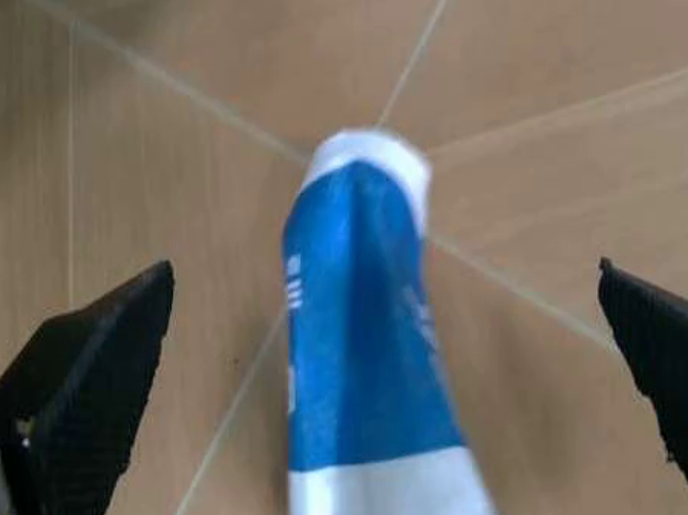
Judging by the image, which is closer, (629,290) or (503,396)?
(629,290)

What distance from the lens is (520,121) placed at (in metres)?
0.259

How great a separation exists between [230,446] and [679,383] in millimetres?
166

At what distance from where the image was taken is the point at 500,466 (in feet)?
0.659

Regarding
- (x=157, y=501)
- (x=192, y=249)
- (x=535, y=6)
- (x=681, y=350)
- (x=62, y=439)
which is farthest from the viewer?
(x=535, y=6)

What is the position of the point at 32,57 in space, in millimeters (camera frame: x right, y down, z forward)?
(-189, -91, 293)

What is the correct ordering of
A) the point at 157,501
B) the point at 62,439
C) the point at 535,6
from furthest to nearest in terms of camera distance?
the point at 535,6 > the point at 157,501 > the point at 62,439

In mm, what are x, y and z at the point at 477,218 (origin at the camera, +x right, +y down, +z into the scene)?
(64, -14, 240)

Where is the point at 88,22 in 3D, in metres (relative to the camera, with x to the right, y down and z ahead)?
(-0.159, -0.109, 0.300)

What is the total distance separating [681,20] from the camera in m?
0.276

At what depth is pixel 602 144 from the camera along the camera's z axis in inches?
9.89

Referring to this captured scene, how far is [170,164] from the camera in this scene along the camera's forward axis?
26.0cm

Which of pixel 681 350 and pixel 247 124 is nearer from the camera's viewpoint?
pixel 681 350

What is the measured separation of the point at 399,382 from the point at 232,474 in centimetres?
8.7

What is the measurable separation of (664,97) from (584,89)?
0.040 metres

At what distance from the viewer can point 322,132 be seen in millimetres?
262

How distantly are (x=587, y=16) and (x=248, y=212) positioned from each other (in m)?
0.207

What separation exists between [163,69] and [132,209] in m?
0.071

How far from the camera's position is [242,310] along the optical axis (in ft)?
0.754

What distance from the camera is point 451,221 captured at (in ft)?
0.790

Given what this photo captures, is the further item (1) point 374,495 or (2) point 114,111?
(2) point 114,111

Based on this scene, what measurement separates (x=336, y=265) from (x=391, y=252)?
0.019m

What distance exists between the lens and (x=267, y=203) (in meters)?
0.249
